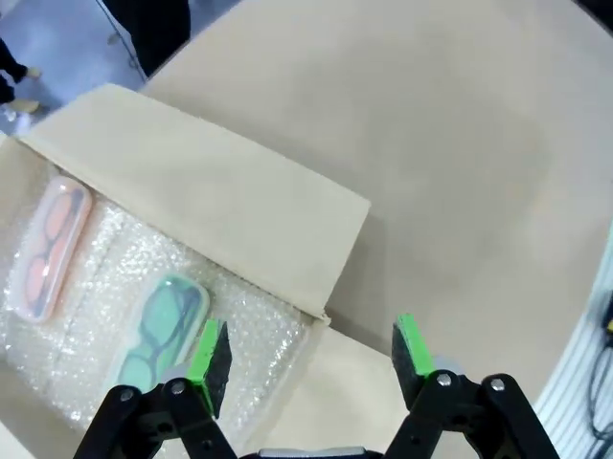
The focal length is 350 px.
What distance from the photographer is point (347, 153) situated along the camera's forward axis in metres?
0.350

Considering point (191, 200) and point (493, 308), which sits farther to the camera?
point (493, 308)

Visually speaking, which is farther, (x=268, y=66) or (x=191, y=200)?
(x=268, y=66)

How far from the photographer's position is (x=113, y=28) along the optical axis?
4.461ft

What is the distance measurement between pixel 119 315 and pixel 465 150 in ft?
1.362

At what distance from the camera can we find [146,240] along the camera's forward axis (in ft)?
1.080

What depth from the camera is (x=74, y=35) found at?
1365 mm

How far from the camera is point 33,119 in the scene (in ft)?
4.118

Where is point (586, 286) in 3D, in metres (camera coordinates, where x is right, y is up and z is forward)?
(0.346, -0.064, 0.325)

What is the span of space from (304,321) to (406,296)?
0.101m

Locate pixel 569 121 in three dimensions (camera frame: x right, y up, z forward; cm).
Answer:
(37.2, 16.0, 37.2)

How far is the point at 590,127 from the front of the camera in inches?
14.66

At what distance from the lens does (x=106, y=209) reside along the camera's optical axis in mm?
337

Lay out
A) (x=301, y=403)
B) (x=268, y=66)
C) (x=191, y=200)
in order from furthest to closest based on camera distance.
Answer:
(x=268, y=66) > (x=301, y=403) > (x=191, y=200)

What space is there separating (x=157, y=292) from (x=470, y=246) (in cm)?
31.4

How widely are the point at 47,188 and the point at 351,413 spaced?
399 mm

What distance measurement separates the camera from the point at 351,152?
1.150 feet
